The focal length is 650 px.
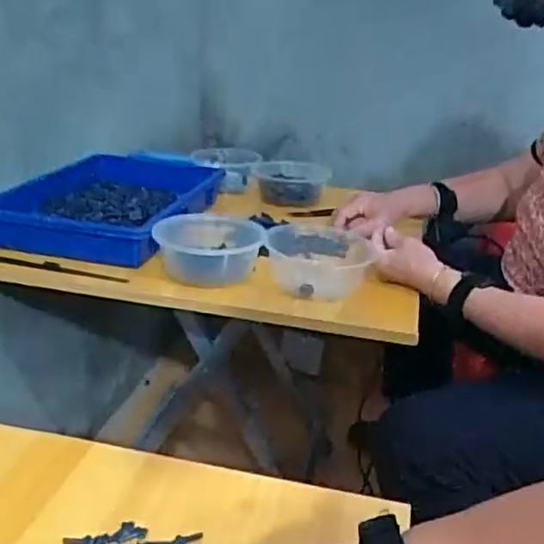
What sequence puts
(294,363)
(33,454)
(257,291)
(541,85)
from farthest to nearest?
(541,85) → (294,363) → (257,291) → (33,454)

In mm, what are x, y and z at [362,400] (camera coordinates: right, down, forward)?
(159, 227, 1148)

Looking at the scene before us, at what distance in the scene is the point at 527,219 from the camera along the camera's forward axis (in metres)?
0.837

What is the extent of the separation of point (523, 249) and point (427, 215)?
0.639ft

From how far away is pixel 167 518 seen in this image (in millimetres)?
446

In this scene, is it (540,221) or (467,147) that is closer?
(540,221)

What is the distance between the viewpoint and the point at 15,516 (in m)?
0.438

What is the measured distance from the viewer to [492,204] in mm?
1008

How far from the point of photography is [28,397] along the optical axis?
1.000m

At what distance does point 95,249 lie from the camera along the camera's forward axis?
32.98 inches

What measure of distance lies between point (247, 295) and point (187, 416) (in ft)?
2.049

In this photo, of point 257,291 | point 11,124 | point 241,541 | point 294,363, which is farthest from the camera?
point 294,363

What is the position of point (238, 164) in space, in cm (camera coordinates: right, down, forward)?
(-5.7, -18.2, 110.9)

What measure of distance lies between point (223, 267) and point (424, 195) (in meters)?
0.336

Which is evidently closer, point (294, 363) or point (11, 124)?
point (11, 124)

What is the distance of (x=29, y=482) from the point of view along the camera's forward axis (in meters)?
0.467

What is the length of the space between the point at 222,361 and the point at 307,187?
12.67 inches

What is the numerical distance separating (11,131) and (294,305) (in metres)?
0.538

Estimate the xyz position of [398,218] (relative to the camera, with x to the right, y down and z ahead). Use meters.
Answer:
(0.191, -0.081, 0.982)

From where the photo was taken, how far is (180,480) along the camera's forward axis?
1.570 feet

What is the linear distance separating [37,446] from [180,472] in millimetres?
114

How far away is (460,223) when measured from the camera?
1009 mm

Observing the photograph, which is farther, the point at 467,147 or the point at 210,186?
the point at 467,147
